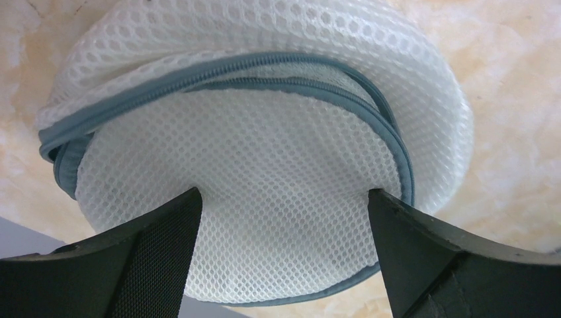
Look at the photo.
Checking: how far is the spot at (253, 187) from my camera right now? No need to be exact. approximately 13cm
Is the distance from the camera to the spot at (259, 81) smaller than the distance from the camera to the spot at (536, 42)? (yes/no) yes
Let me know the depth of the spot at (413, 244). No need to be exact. approximately 10cm
